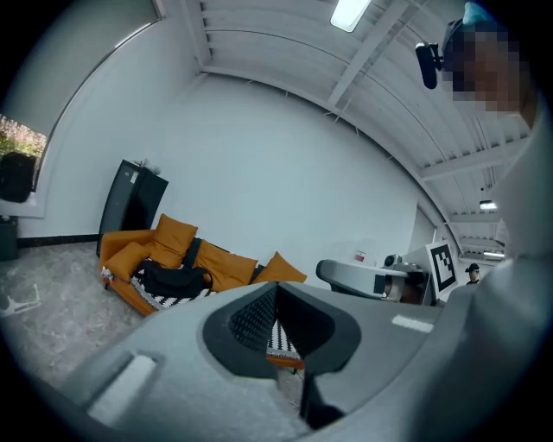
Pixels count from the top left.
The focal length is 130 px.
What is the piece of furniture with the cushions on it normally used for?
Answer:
It's a sofa, normally used for sitting or lounging.
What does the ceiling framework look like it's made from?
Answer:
It looks like white-painted metal beams and panels.
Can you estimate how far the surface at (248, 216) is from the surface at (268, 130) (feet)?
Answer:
Best guess: 3.3 feet.
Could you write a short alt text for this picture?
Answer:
Fisheye view past a gripper toward a sofa against a pale wall, with a person's blurred face at the upper right.
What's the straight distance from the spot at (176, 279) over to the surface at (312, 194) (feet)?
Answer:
My estimate is 4.7 feet.
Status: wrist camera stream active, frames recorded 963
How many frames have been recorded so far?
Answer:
963 frames
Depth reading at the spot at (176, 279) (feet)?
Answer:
The camera is 2.3 feet from the spot at (176, 279).
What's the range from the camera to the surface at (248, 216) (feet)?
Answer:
I'd say 4.2 feet.
